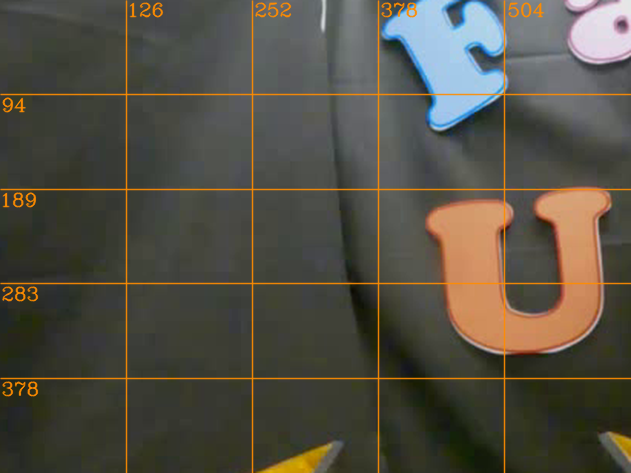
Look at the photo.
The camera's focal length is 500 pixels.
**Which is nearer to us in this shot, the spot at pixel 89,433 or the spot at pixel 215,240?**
The spot at pixel 89,433

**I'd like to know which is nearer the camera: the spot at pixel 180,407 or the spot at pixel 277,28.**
The spot at pixel 180,407

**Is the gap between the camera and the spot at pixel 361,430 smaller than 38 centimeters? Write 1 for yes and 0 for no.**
0

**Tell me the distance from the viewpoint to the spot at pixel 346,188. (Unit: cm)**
91 centimeters

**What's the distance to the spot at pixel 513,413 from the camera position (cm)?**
78 centimeters

